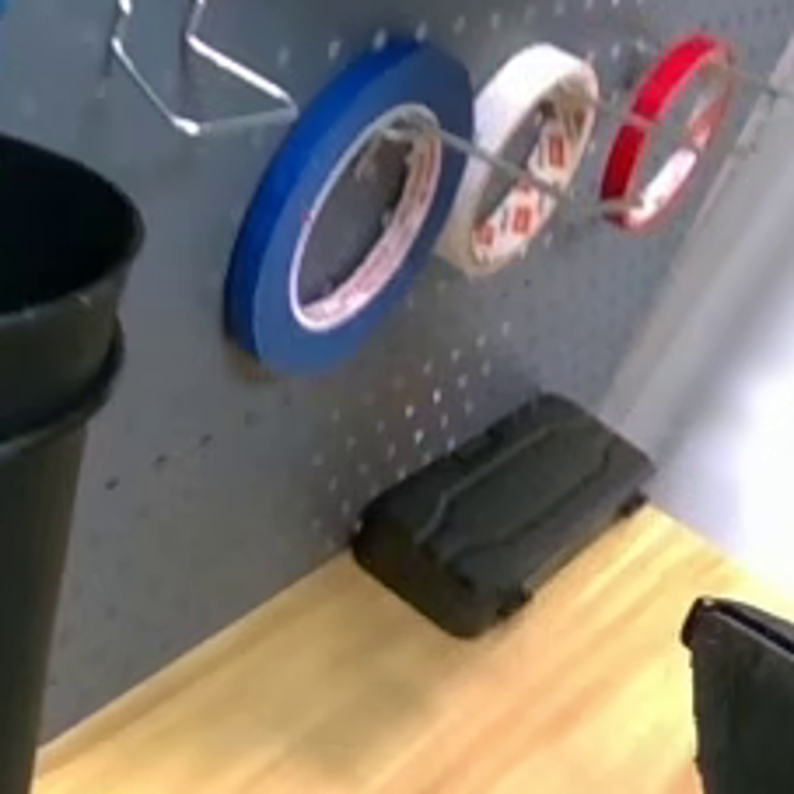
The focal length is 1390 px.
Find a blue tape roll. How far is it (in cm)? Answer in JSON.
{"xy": [410, 89], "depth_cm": 43.2}
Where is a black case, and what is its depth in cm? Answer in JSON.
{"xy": [498, 515], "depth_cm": 68.6}
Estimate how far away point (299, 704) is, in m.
0.599
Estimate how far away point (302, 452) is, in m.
0.566
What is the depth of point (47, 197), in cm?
23.8
